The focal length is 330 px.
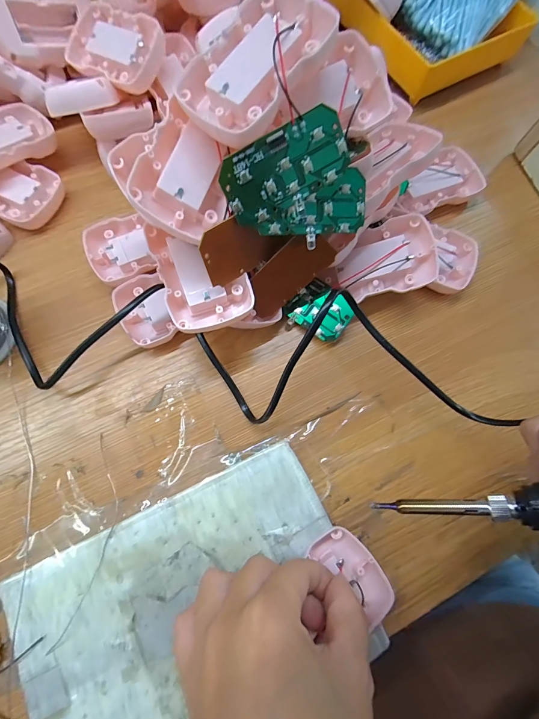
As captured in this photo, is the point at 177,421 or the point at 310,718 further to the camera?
the point at 177,421

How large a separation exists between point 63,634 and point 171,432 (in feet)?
0.42

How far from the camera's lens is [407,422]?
0.25m

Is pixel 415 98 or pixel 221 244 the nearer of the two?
pixel 221 244

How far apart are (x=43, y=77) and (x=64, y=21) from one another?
48 millimetres

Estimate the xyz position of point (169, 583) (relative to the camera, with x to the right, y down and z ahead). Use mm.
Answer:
(-63, 140, 209)

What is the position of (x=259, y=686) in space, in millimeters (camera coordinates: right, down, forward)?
(-4, 121, 124)

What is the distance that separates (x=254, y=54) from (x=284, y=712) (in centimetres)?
29.3

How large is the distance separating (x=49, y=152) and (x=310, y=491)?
0.35 metres

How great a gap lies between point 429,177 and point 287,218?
176mm

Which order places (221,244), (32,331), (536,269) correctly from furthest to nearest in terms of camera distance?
(536,269) → (32,331) → (221,244)

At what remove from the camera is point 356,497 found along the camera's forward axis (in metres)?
0.23

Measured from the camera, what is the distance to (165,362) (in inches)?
10.07

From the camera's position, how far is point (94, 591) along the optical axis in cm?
20.5

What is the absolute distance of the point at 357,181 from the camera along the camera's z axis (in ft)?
0.68

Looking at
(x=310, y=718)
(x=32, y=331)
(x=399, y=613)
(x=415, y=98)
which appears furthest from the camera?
(x=415, y=98)

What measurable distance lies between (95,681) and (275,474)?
0.504 feet

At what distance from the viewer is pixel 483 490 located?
24.4cm

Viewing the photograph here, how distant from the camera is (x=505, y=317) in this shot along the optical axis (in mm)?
289

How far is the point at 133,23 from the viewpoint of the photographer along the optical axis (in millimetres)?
270

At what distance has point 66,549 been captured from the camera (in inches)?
8.34

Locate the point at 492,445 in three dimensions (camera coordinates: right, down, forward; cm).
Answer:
(16.4, 6.3, 24.6)

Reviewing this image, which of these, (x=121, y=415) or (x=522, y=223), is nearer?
(x=121, y=415)
